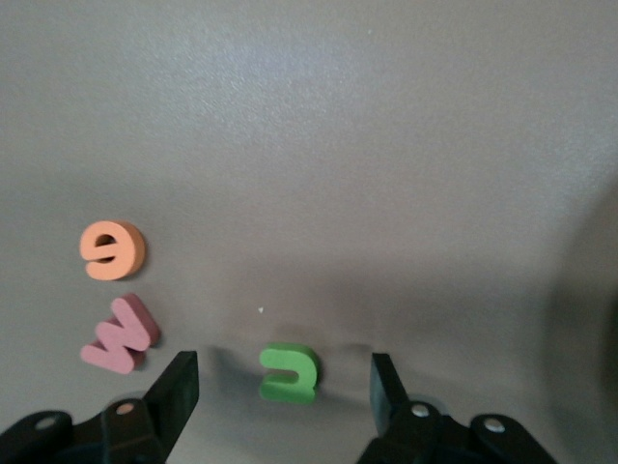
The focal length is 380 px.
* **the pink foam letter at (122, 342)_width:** 2.3cm.
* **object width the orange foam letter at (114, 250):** 2.8cm.
